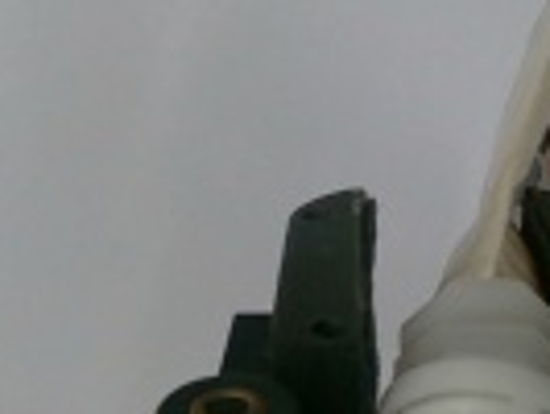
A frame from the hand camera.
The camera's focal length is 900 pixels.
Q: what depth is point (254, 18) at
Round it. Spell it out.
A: fourteen inches
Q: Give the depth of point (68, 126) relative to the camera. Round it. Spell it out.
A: fourteen inches
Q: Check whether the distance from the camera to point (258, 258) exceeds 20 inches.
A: nope
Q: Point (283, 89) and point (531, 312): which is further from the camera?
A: point (283, 89)
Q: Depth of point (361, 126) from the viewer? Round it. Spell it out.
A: thirteen inches
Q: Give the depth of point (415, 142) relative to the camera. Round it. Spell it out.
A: twelve inches
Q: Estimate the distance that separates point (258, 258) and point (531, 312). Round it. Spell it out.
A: ten inches
